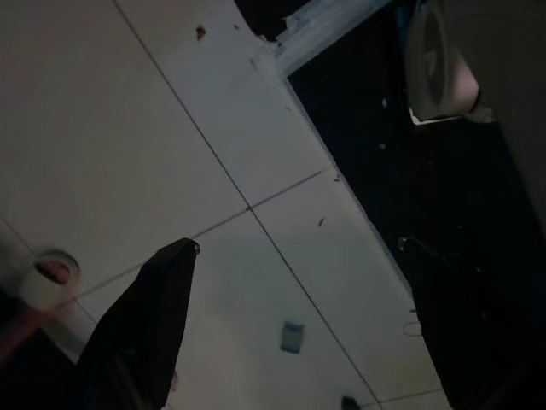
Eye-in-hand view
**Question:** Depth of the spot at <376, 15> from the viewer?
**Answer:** 45.4 centimeters

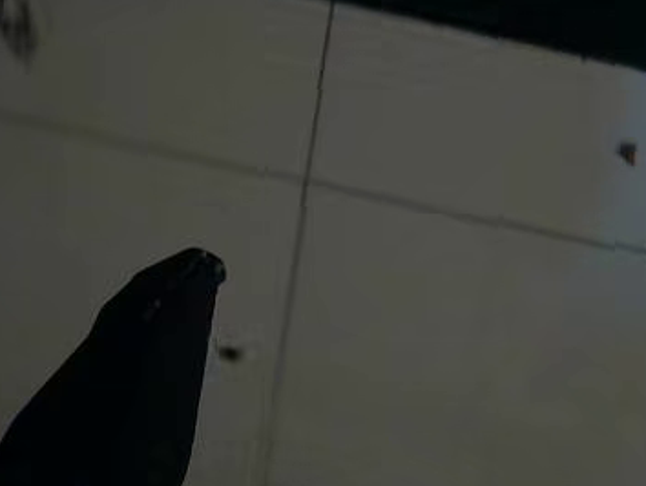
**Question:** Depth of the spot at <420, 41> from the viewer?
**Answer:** 61.5 centimeters

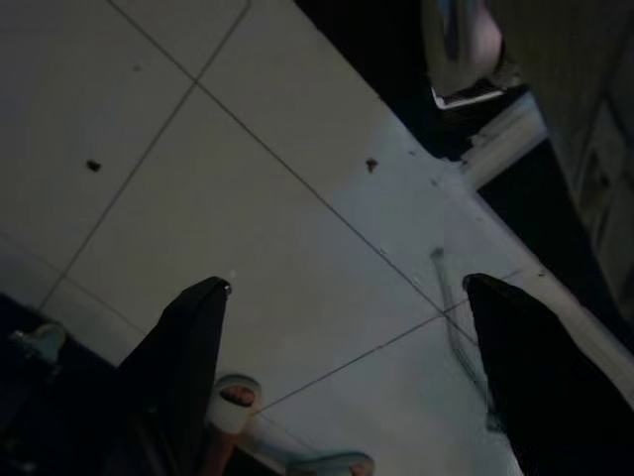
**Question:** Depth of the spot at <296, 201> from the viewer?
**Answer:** 60.3 centimeters

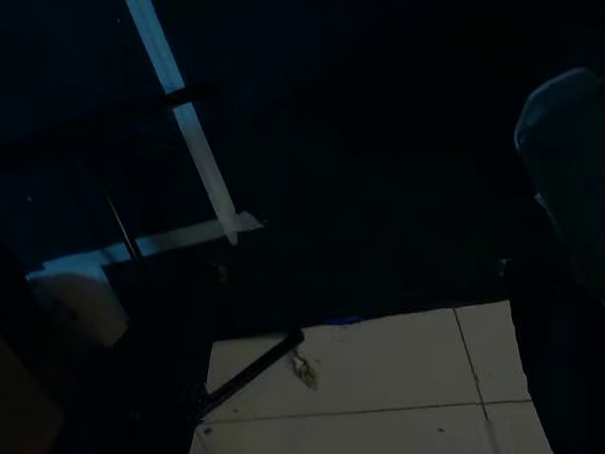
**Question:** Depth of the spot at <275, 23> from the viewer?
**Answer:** 54.7 centimeters

